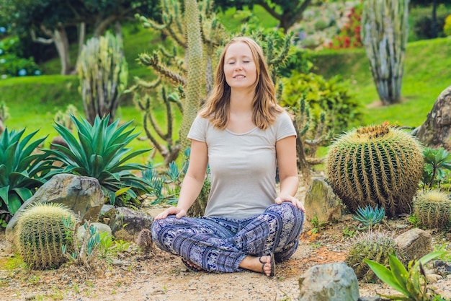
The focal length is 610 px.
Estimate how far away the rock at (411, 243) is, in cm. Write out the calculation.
Opposite edges: (397, 248), (431, 237)
True size ≈ 23.7 cm
Apparent size = √((431 − 397)² + (248 − 237)²) = 36 px
Depth = focal length × true size ÷ apparent size = 610 × 23.7 ÷ 36 = 401.6 cm
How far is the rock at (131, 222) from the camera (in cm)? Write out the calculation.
Opposite edges: (111, 219), (152, 221)
True size ≈ 34.6 cm
Apparent size = √((152 − 111)² + (221 − 219)²) = 41 px
Depth = focal length × true size ÷ apparent size = 610 × 34.6 ÷ 41 = 514.8 cm
